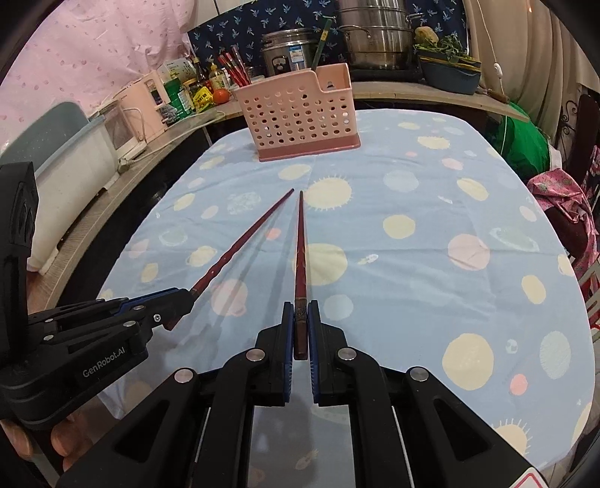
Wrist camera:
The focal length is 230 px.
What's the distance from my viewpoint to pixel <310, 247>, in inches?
Somewhere near 9.4 inches.
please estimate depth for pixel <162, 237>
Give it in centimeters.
About 32.4 centimeters.
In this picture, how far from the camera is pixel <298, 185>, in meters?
Depth: 0.318 meters.
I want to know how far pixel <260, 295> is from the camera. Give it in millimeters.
Roughly 215 millimeters from the viewpoint.
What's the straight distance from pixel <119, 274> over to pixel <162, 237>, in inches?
Just about 4.0 inches.
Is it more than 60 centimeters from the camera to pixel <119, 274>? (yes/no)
No
